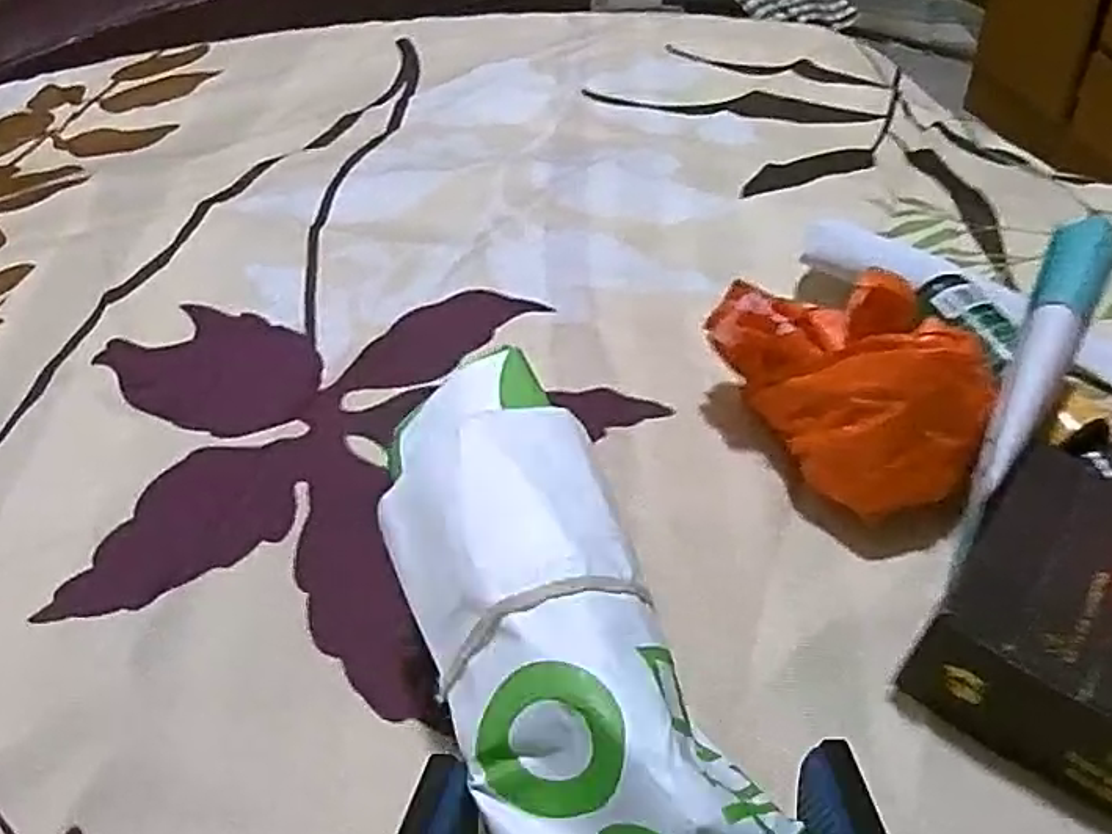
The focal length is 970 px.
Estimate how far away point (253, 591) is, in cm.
16.5
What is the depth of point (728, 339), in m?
0.191
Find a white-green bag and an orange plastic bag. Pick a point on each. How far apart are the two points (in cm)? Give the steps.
White-green bag: at (607, 808), depth ≈ 10.7 cm
Orange plastic bag: at (877, 398), depth ≈ 17.0 cm
Difference across the image ≈ 7.3 cm
Depth difference = 17.0 − 10.7 = 6.3 cm
Straight-line distance = √(difference across the image² + depth difference²) = √(7.3² + 6.3²) = 9.6 cm
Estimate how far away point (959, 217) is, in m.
0.271
